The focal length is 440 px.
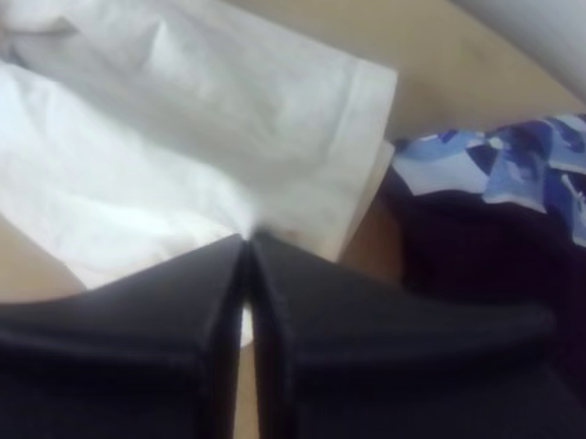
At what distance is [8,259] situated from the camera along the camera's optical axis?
239mm

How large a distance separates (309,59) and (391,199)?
4.16 inches

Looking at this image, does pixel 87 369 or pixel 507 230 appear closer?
pixel 87 369

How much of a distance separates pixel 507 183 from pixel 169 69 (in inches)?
8.42

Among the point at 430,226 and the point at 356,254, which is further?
the point at 356,254

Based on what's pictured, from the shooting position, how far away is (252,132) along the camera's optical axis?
0.805 ft

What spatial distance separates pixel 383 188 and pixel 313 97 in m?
0.07

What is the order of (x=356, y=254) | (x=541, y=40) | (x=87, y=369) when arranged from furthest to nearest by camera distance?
1. (x=541, y=40)
2. (x=356, y=254)
3. (x=87, y=369)

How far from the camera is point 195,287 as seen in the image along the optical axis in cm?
6.9

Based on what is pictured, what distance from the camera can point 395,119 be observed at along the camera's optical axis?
1.033 feet

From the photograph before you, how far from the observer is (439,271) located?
231 millimetres

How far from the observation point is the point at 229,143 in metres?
0.24

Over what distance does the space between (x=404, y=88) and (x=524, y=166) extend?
11.9cm

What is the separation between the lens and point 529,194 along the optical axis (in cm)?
23.9

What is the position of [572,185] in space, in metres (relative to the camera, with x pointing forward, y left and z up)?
(0.261, -0.195, 0.013)

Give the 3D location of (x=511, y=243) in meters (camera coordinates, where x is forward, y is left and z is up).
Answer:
(0.232, -0.126, -0.019)

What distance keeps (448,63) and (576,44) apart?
0.975 feet

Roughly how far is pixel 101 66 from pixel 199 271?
216mm

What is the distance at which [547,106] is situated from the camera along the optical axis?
0.35 m

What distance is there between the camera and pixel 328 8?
1.094 feet

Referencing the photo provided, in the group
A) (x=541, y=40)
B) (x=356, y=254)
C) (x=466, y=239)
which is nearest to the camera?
(x=466, y=239)

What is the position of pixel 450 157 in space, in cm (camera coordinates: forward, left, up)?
(26.0, -9.8, 3.5)

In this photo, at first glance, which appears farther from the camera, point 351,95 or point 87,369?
point 351,95
